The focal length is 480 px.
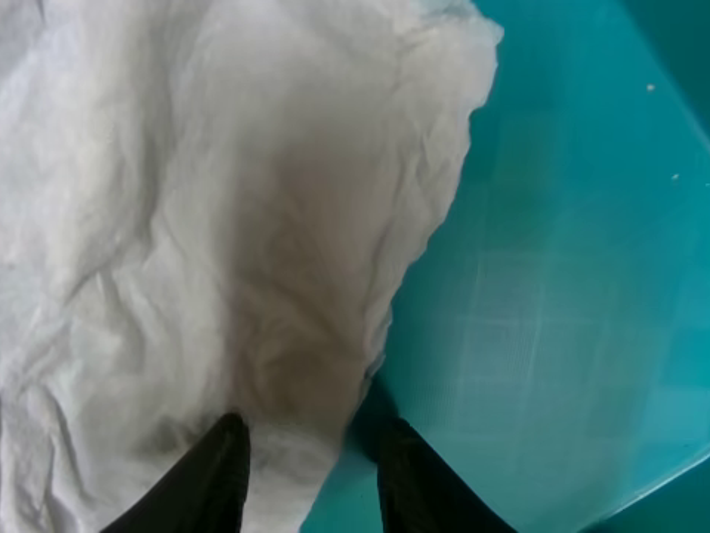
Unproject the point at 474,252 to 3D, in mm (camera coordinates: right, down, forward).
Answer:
(21, -3, 89)

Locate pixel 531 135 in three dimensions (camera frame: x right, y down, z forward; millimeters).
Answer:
(30, -22, 84)

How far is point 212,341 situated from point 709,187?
0.301 feet

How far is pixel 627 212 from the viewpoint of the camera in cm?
8.9

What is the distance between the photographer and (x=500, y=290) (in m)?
0.092

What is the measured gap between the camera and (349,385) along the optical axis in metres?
0.094

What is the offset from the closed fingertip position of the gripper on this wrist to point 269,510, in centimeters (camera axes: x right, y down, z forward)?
(-0.9, 1.7, 0.5)

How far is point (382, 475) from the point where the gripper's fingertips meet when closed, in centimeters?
1.6

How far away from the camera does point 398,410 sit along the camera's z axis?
0.099 m

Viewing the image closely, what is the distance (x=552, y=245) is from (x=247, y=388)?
0.204 ft

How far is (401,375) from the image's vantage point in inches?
3.78

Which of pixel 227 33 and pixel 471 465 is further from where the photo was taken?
pixel 471 465

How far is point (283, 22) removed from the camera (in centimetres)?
7.3

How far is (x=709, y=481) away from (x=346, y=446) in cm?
7.6

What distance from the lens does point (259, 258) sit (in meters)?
0.084

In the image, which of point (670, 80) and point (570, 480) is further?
point (570, 480)

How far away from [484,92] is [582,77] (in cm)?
1.6

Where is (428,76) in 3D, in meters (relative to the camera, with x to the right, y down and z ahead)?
(0.012, -0.031, 0.079)

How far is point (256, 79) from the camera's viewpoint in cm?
7.6

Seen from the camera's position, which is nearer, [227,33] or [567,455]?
[227,33]

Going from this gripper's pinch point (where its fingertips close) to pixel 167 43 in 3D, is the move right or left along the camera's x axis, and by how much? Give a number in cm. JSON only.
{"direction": "left", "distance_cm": 2.1}

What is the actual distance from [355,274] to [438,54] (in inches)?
1.54

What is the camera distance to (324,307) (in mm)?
88

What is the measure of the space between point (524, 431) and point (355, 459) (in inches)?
1.39
